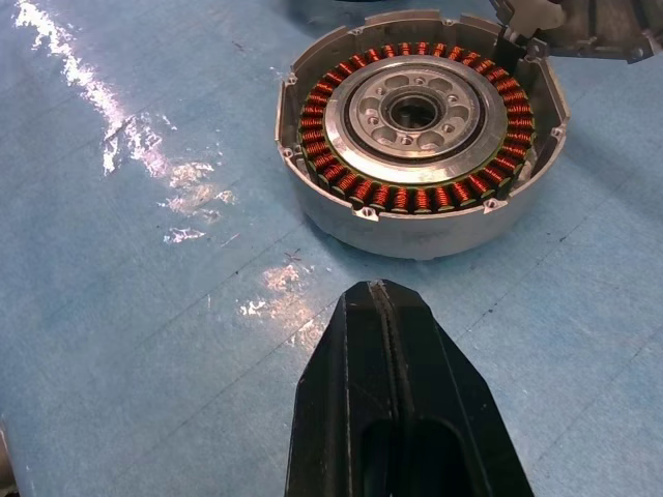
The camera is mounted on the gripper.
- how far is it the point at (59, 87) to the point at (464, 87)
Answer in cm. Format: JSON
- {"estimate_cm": 20.6}
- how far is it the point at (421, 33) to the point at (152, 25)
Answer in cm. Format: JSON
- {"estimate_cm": 16.0}
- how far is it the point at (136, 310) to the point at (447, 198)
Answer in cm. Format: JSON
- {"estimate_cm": 11.7}
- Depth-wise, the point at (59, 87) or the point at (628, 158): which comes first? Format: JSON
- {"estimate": "point at (628, 158)"}
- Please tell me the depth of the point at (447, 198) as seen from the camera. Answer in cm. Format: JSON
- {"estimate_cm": 12.7}
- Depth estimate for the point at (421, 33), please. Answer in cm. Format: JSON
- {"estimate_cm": 16.1}
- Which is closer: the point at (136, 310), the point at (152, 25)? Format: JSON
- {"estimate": "point at (136, 310)"}
